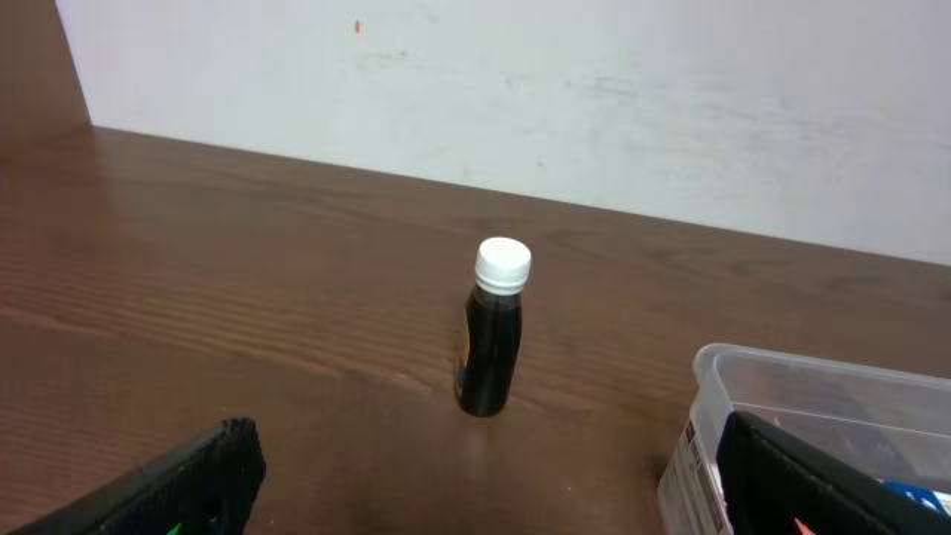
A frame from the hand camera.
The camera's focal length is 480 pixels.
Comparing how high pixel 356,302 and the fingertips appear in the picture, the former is higher.
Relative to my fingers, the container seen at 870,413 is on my right.
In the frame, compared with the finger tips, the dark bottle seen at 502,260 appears higher.
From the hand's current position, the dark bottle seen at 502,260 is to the right.
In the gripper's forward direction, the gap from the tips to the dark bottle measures 16 centimeters.
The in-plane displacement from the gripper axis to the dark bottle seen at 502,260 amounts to 1 centimeter to the right and 4 centimeters down.
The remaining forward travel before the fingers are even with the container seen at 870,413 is 12 centimeters.
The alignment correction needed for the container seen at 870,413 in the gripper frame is 20 centimeters right and 10 centimeters down.
